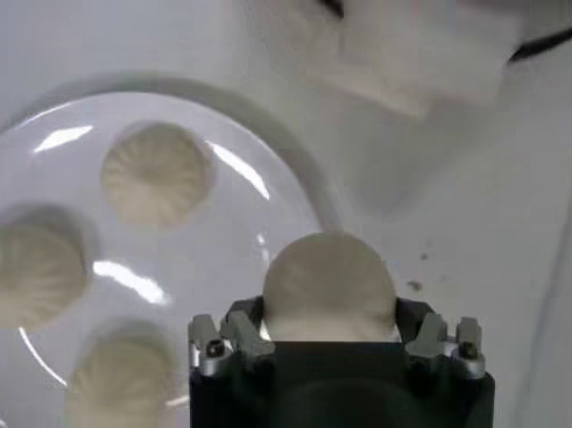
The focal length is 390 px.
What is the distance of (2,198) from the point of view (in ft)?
1.05

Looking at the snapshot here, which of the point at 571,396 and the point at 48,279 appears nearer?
the point at 48,279

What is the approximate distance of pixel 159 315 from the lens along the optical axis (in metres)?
0.34

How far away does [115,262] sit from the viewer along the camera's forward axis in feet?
1.11

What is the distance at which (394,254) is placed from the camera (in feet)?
1.22

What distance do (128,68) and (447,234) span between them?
33.3 centimetres

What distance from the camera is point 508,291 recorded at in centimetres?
38.4

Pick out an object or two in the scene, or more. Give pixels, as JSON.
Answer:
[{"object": "bun", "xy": [330, 290]}]

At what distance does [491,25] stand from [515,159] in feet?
0.82

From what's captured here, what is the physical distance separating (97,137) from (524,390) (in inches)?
18.90

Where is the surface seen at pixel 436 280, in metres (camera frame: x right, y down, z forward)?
(0.150, 0.067, 0.376)

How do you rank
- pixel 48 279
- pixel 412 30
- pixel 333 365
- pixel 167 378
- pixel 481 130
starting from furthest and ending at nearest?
pixel 481 130, pixel 167 378, pixel 48 279, pixel 412 30, pixel 333 365

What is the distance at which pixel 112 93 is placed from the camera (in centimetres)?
31.5

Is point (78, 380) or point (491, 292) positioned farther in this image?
point (491, 292)

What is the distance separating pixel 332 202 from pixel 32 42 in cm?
28.9

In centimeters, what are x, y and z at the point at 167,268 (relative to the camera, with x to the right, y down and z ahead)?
(-10.3, 4.7, 34.3)

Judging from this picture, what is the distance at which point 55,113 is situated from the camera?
312mm

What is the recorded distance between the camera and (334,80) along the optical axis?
358 millimetres
